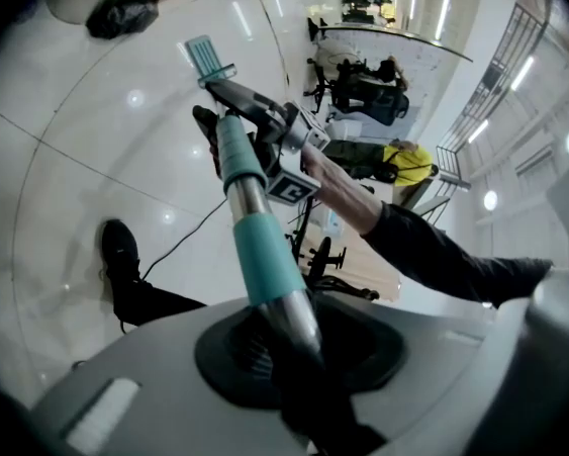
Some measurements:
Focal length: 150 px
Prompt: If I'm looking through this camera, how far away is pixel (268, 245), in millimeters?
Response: About 96 millimeters.

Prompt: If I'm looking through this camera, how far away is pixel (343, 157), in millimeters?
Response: About 1422 millimeters.

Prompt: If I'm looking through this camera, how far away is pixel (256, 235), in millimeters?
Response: About 98 millimeters.

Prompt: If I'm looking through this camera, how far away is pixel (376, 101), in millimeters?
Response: About 1022 millimeters.

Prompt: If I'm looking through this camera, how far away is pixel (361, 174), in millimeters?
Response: About 1454 millimeters.

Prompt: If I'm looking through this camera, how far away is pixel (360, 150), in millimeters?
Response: About 1339 millimeters.

